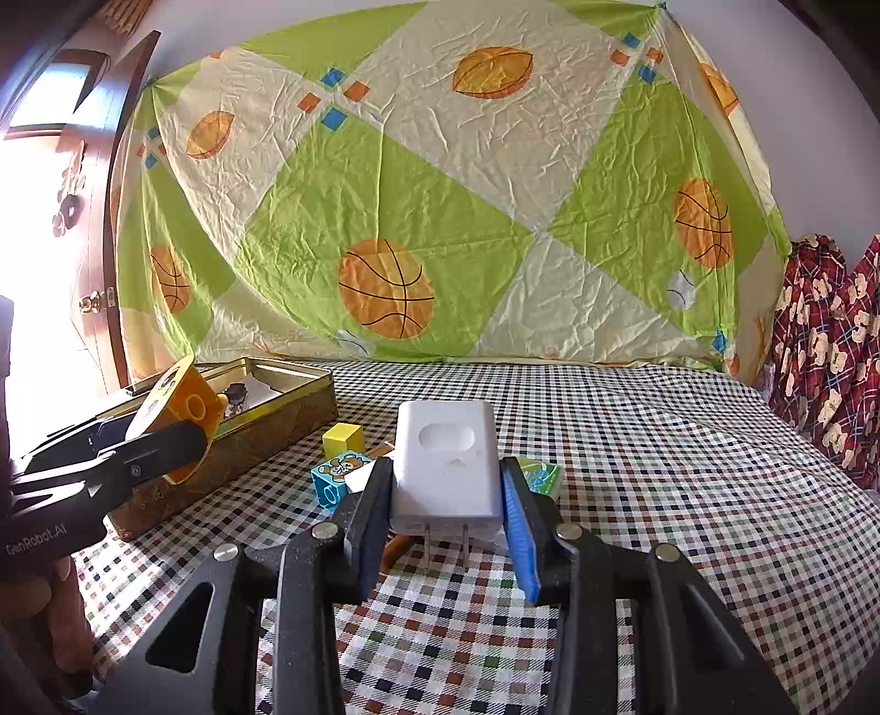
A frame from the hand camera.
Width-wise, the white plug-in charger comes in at thirty-five millimetres.
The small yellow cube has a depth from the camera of two hundred sixty-nine millimetres.
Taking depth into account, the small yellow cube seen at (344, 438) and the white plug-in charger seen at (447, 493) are one hundred eighty-seven millimetres apart.
